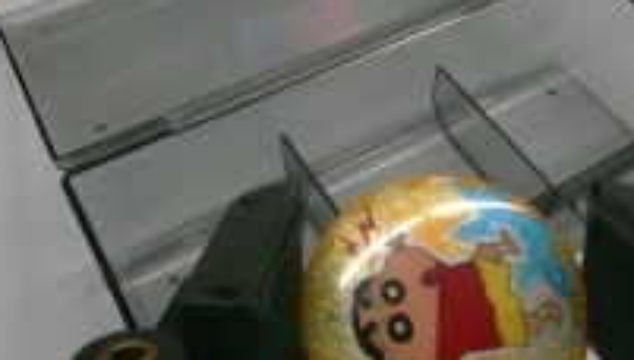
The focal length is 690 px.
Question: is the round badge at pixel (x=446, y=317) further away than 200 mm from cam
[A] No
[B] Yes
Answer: A

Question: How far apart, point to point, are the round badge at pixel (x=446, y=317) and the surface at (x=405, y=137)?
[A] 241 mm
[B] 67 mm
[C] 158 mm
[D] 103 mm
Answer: C

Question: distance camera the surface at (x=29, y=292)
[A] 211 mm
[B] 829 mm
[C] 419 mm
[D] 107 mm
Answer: A

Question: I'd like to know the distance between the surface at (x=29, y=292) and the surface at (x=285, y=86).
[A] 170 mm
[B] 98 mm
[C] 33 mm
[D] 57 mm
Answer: B

